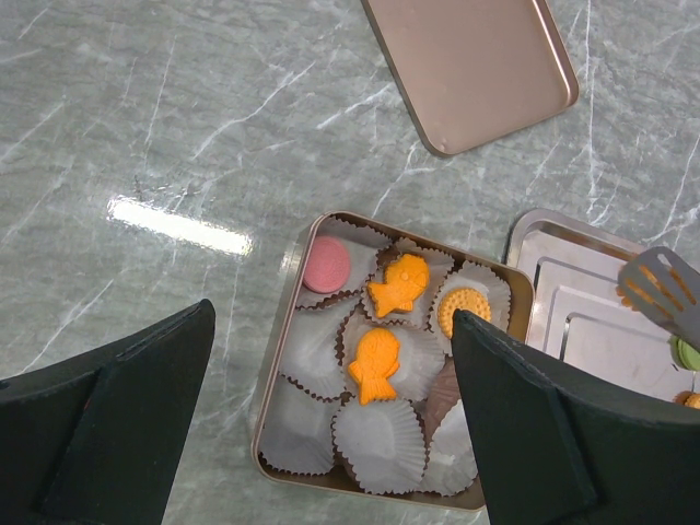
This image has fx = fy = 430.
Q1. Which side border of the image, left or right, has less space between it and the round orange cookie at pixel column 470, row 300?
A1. right

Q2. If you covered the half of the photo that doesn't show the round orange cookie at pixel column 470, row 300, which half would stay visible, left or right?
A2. right

